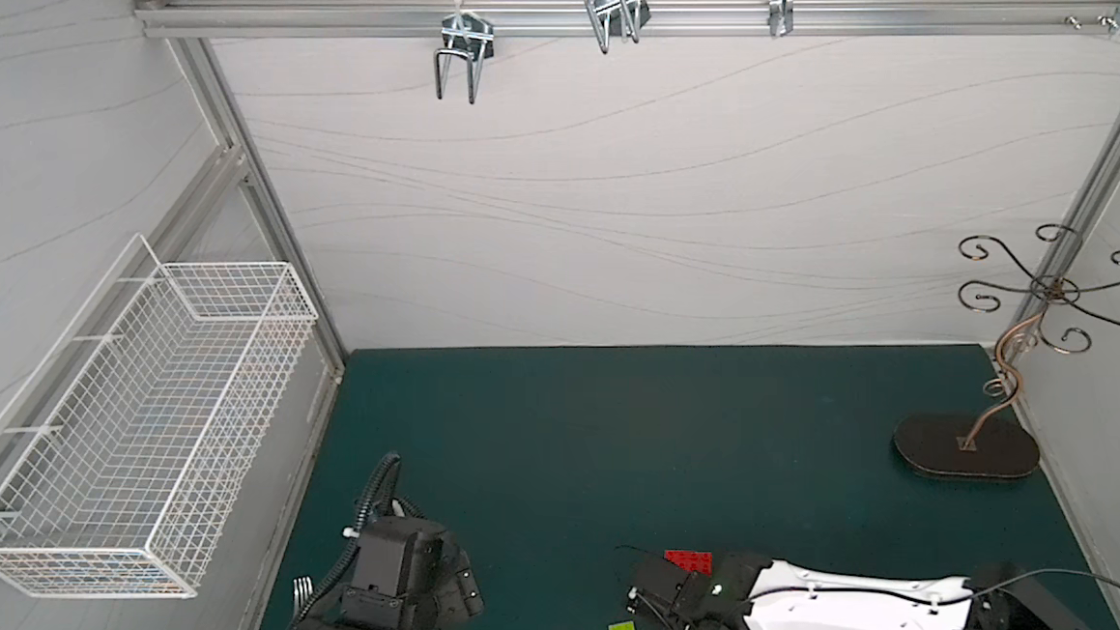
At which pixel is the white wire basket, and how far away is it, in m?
(121, 458), 0.699 m
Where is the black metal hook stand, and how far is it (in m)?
(941, 443), 1.100 m
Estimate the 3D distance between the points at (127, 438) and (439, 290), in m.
0.533
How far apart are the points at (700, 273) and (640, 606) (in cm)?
63.6
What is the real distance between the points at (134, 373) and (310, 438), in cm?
45.8
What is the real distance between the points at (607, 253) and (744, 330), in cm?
28.0
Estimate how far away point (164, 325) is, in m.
0.782
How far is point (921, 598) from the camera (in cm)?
51.5
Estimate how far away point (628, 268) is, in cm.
114.2
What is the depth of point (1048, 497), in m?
1.065
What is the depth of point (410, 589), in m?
0.570
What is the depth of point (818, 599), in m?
0.564
